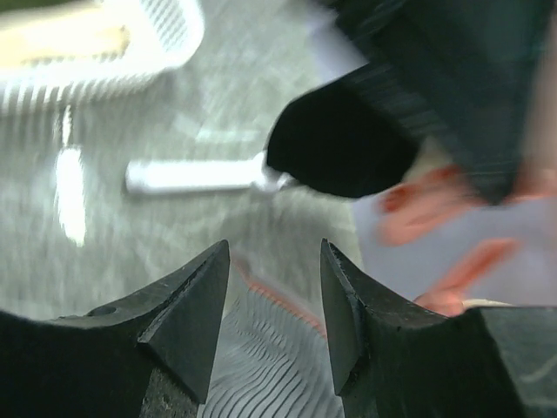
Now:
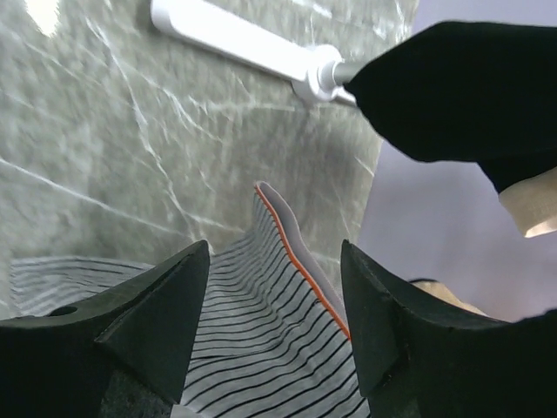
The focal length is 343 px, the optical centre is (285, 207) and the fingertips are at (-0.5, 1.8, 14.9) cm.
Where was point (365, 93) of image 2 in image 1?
[285, 162]
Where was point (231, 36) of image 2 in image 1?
[188, 175]
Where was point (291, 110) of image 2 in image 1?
[255, 207]
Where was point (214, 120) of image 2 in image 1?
[198, 236]
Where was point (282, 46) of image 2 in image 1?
[228, 166]
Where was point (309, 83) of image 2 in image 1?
[256, 184]
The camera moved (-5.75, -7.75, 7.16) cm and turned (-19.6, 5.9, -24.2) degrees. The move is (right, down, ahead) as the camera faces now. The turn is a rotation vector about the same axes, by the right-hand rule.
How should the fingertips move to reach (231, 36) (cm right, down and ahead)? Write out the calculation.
Match in image 1: (188, 175)
Lens distortion: small
With the camera's turn undone = (188, 175) rotated by (19.6, -5.9, 24.2) degrees = (187, -6)
Disparity in x = 187 − 231 = -44 px
Pixels from centre = 187 − 285 = -98 px
Depth = (focal length × move right − pixels from centre × move ahead) / disparity = (343 × (-5.75) − (-98) × 7.16) / (-44) = (-1972.25 − (-701.68)) / (-44) = -1270.57 / (-44) = 28.9 cm
Right of the camera ≈ -4.6 cm
Down from the camera ≈ -14.6 cm
From the fingertips = (right, down, depth) − fingertips = (-4.6, -14.6, 28.9) − (-0.5, 1.8, 14.9) = (-4.1, -16.4, 14.0) cm
Between the fingers? no
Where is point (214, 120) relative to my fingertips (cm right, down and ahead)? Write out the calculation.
Match in image 1: (198, 236)
Lens distortion: small
With the camera's turn undone = (198, 236) rotated by (19.6, -5.9, 24.2) degrees = (176, 69)
Disparity in y = 69 − 120 = -51 px
Pixels from centre = 69 − 207 = -138 px
Depth = (focal length × move down − pixels from centre × move ahead) / disparity = (343 × (-7.75) − (-138) × 7.16) / (-51) = (-2658.25 − (-988.08)) / (-51) = -1670.17 / (-51) = 32.7 cm
Right of the camera = (x − centre x) × depth / focal length = (214 − 285) × 32.7 / 343 = -6.8 cm
Down from the camera = (y − centre y) × depth / focal length = (120 − 207) × 32.7 / 343 = -8.3 cm
From the fingertips = (right, down, depth) − fingertips = (-6.8, -8.3, 32.7) − (-0.5, 1.8, 14.9) = (-6.3, -10.1, 17.8) cm
Between the fingers? no
